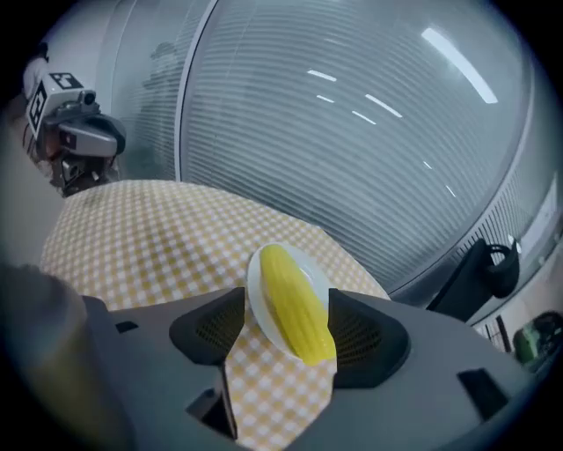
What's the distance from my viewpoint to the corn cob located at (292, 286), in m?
0.168
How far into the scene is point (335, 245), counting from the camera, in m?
0.303
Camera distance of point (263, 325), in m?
0.142
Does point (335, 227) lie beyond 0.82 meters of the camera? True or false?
False
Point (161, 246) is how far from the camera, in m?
0.162
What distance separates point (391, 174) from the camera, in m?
0.278
